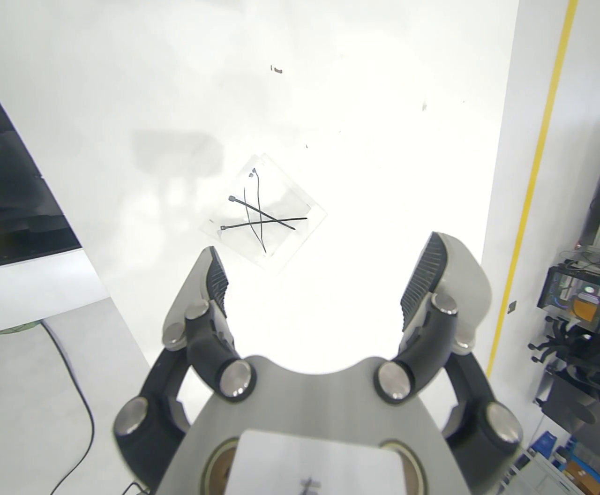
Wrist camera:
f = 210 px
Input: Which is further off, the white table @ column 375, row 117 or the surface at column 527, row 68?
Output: the surface at column 527, row 68
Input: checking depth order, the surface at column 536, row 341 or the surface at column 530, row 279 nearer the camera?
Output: the surface at column 530, row 279
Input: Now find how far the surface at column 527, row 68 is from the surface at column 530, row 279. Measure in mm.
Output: 1830 millimeters
